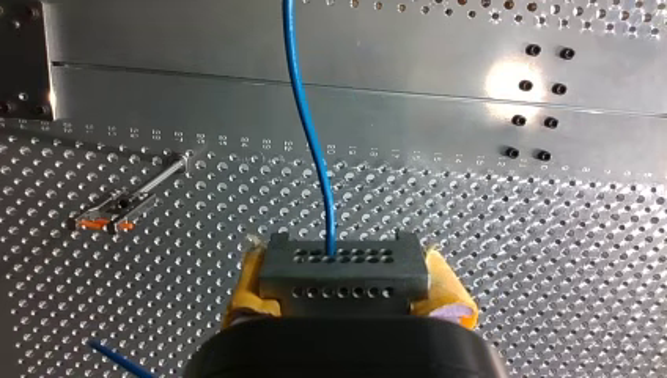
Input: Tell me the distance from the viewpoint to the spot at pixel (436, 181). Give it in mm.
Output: That's 452 millimetres.
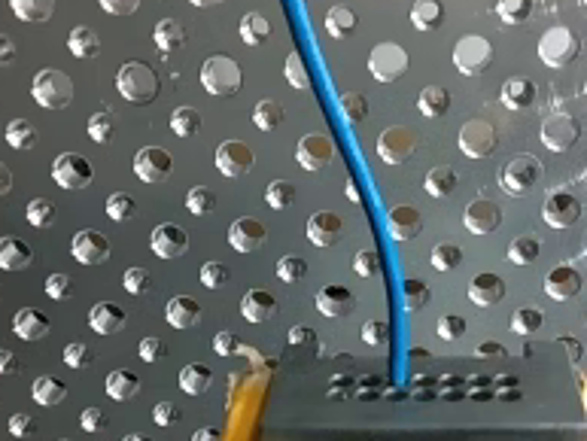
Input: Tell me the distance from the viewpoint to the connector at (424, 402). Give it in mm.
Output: That's 115 millimetres.
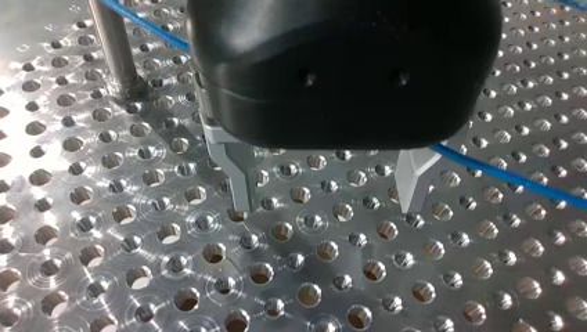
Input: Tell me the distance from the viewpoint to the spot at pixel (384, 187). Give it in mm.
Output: That's 191 millimetres.
